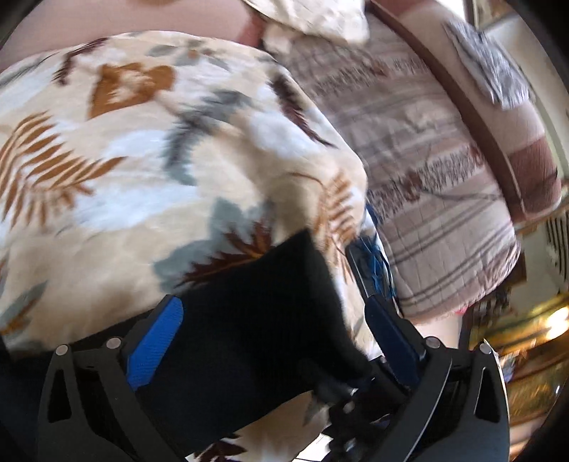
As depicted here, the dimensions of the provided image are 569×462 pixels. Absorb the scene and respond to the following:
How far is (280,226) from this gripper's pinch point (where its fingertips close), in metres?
0.12

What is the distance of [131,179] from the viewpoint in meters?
0.17

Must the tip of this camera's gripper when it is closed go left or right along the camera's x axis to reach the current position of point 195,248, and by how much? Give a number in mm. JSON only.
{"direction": "left", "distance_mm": 69}

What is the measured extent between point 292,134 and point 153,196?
15.9cm

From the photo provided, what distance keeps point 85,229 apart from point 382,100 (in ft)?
1.66

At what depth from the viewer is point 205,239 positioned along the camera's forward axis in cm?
19.5

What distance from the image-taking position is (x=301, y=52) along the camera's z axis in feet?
1.28

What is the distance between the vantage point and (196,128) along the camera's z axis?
0.754ft

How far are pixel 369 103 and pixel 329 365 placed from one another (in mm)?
447

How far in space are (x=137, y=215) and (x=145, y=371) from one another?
140mm

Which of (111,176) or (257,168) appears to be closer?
(111,176)

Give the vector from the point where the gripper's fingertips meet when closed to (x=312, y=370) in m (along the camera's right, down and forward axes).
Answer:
(0.027, 0.060, -0.003)

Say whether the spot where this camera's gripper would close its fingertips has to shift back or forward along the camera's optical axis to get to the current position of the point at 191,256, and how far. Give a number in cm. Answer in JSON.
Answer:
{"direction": "forward", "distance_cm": 5.1}

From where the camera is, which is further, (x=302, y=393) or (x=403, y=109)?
(x=403, y=109)

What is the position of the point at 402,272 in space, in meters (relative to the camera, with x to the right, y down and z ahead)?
(0.225, 0.069, 0.330)

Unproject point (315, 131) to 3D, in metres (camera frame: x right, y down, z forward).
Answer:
(0.065, -0.158, 0.312)

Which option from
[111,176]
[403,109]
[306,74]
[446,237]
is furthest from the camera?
[306,74]

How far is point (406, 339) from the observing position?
0.07 m

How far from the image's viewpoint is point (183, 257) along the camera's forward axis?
7.00 inches

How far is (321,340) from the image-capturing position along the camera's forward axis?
5.12 inches

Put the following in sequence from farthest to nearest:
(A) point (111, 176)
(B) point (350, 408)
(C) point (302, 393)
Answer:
(C) point (302, 393), (A) point (111, 176), (B) point (350, 408)

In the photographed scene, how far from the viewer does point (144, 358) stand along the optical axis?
2.65 inches

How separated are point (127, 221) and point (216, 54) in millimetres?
372

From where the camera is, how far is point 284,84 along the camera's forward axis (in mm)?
356

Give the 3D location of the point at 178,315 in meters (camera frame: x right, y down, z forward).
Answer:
(-0.051, 0.045, 0.104)

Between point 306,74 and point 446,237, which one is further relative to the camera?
point 306,74

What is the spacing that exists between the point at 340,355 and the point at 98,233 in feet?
0.65
